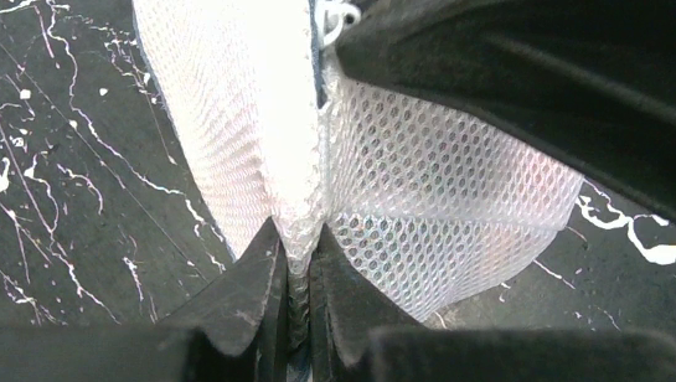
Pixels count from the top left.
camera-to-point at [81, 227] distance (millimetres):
315
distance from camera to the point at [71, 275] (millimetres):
313
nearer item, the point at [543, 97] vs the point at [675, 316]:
point at [543, 97]
